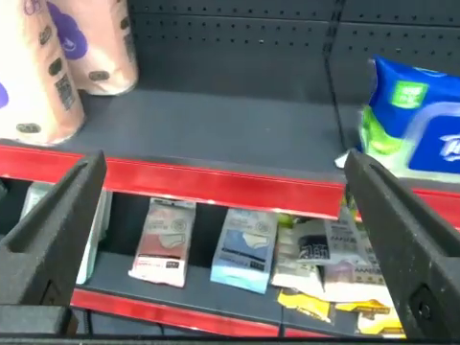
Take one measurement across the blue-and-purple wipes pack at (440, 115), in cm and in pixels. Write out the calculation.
Actual span ≈ 9.3 cm
Endpoints: (427, 178), (449, 75)
Apparent span = sqrt((449 - 427)^2 + (178 - 75)^2) = 105 px
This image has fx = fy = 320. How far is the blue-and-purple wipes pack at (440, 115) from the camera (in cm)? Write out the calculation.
Distance = focal length * actual span / apparent span = 320 * 9.3 / 105 = 28.3 cm
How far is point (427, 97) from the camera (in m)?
0.26
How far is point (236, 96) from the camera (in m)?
0.44
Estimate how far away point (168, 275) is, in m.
0.66
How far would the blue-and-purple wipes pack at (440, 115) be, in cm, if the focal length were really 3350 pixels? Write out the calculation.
Distance = focal length * actual span / apparent span = 3350 * 9.3 / 105 = 296.7 cm
